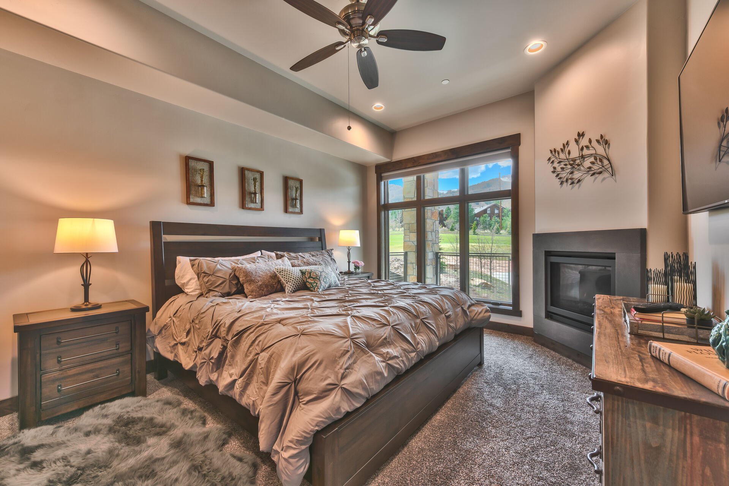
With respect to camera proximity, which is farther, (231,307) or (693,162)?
(231,307)

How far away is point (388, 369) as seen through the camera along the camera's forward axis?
60.2 inches

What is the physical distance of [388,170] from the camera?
16.3 feet

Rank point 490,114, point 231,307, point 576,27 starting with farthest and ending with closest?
point 490,114, point 576,27, point 231,307

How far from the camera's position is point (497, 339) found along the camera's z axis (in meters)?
3.57

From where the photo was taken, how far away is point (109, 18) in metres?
1.99

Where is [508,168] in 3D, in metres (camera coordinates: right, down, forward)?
(1.93, -1.01, 3.88)

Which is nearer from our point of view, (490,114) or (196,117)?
(196,117)

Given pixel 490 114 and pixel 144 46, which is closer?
pixel 144 46

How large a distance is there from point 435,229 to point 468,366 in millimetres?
2509

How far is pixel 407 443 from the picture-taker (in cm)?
173

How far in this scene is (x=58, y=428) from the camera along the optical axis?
182 cm

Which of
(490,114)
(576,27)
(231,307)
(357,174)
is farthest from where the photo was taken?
(357,174)

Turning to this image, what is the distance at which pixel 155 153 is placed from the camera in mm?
2766

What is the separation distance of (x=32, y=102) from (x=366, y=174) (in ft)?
13.3

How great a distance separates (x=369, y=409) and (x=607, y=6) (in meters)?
3.40

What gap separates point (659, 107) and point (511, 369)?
2455mm

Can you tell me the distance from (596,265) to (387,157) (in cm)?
318

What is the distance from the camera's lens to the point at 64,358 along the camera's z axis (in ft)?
6.40

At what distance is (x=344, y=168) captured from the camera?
4.88 metres

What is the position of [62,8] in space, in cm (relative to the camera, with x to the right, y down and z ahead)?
(-190, -148, 182)

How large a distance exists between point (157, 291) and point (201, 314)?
2.88 ft

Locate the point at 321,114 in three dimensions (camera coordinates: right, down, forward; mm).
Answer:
(-528, -1578, 3557)
